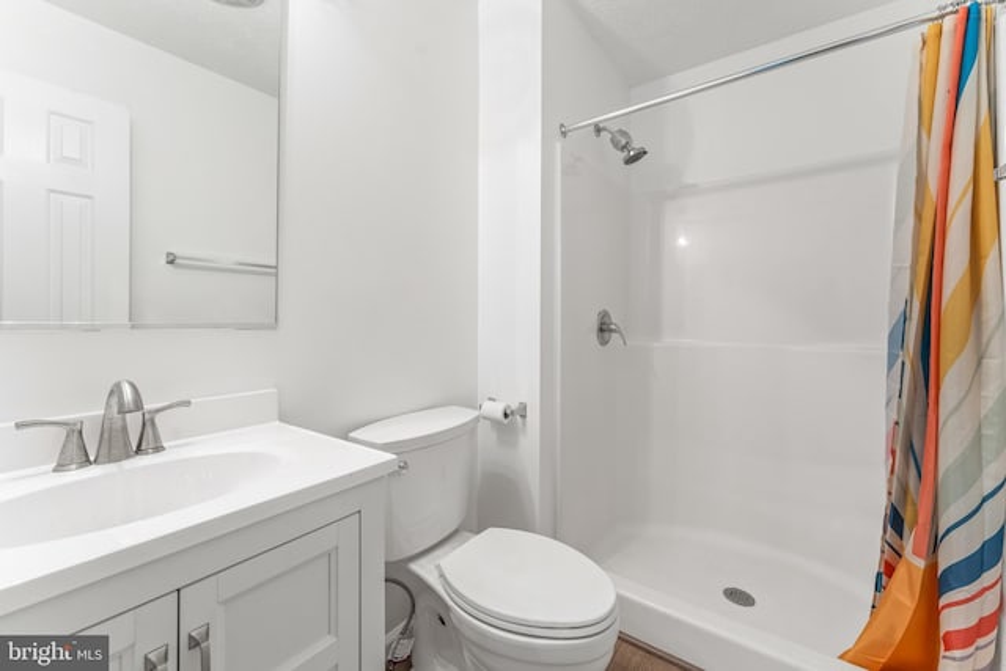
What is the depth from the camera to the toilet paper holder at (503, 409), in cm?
157.9
